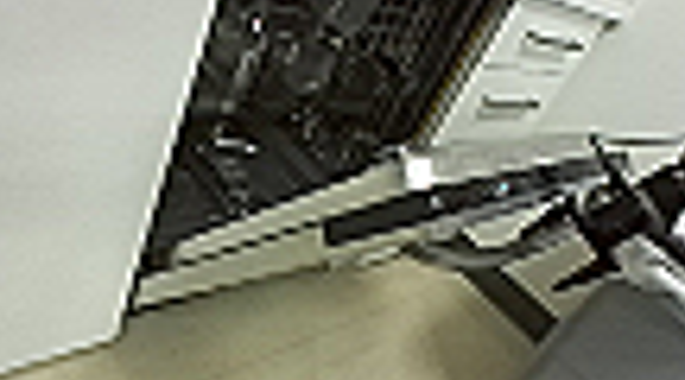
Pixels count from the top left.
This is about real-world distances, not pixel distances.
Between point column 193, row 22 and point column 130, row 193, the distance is 10.2 inches.
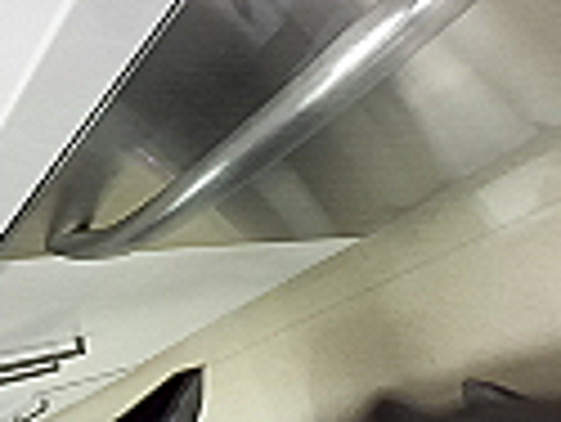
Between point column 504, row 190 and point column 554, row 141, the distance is 4.9 inches.
